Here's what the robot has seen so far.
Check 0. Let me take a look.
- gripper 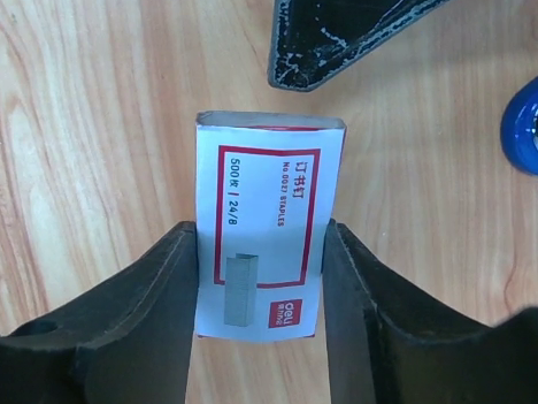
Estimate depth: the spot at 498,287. The camera is 20.6 centimetres from the spot at 498,287.
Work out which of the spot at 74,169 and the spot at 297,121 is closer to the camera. The closer one is the spot at 297,121.
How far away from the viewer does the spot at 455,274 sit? 20.1 centimetres.
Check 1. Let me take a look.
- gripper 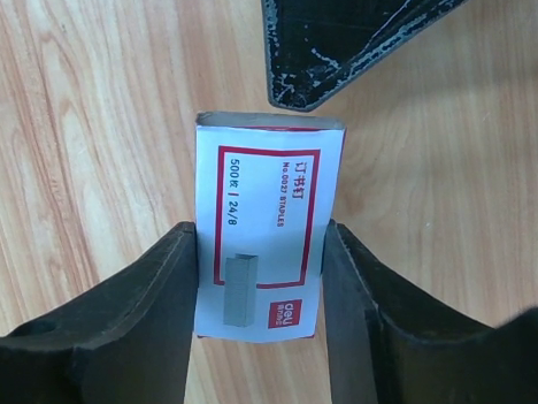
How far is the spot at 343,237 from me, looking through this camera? Roughly 12.8 centimetres from the viewpoint.
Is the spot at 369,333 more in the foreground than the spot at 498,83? yes
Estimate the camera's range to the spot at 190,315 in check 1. Approximately 13.1 centimetres.
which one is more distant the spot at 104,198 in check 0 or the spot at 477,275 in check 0 My answer is the spot at 477,275 in check 0.
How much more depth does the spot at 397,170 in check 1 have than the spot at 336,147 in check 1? 5.2 centimetres, approximately.
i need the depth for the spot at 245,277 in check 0 Maybe 14.2 centimetres.
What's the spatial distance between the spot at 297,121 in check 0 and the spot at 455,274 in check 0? Around 11.1 centimetres, point to point.
